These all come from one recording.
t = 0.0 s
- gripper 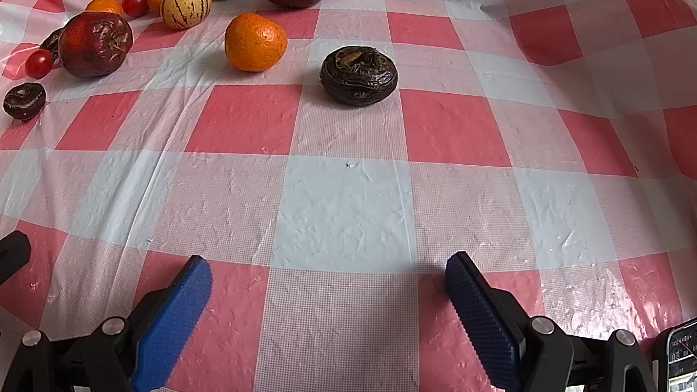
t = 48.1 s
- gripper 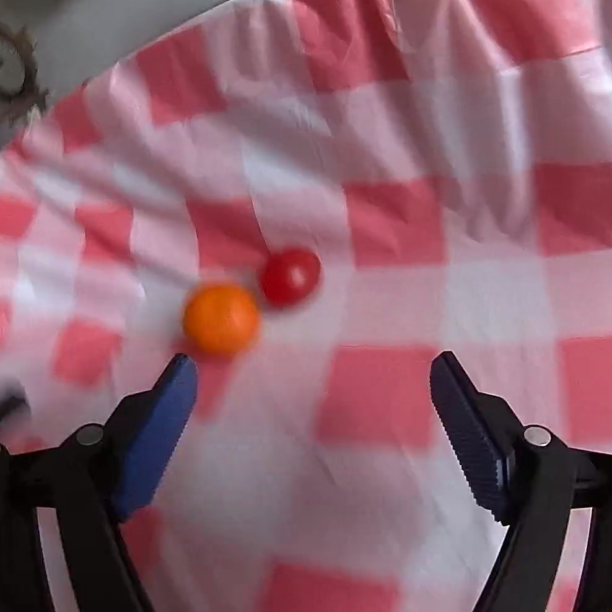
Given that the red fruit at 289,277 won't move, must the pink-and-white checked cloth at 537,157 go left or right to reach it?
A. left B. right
A. left

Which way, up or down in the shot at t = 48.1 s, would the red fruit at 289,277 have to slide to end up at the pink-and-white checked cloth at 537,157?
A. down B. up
B. up

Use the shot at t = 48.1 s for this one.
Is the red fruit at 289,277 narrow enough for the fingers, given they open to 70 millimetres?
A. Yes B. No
A. Yes

